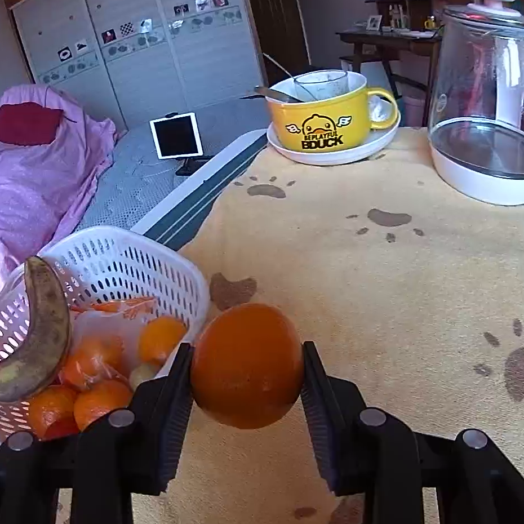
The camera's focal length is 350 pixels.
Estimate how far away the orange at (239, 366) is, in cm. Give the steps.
Actual size ≈ 3.4 cm
Endpoints: (191, 366), (302, 366)
Size in pixels = 302 − 191 = 111 px
Depth = focal length × actual size / size in pixels = 350 × 3.4 / 111 = 10.7 cm
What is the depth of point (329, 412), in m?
0.081
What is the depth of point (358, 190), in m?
0.354
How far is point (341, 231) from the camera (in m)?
0.298
